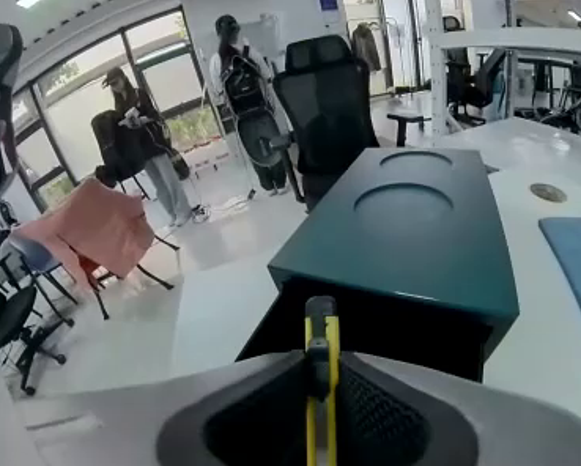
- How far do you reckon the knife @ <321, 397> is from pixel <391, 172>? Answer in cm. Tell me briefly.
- About 21.5 cm.
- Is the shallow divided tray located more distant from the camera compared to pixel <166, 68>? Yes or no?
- I'd need a view that shows the shallow divided tray, and this one doesn't.
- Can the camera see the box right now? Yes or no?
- yes
